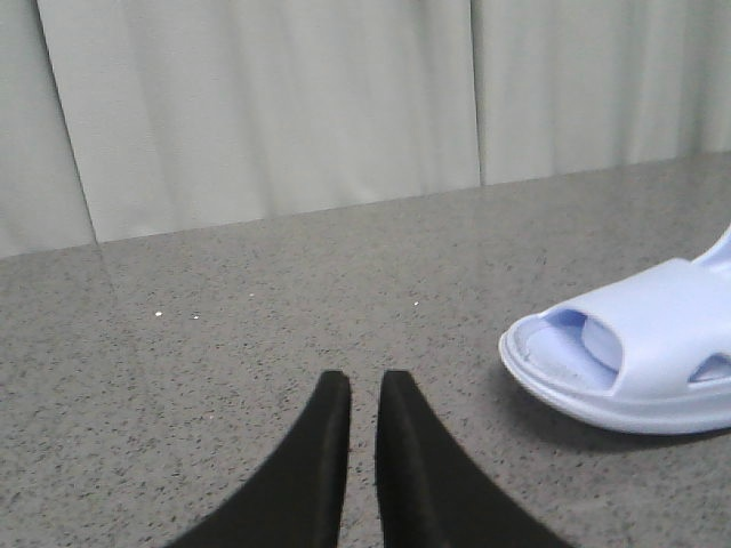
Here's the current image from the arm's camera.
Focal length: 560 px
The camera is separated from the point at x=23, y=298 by 19.5 inches.
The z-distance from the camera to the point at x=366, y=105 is 24.4 inches.
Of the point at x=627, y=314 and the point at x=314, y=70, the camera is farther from the point at x=314, y=70.
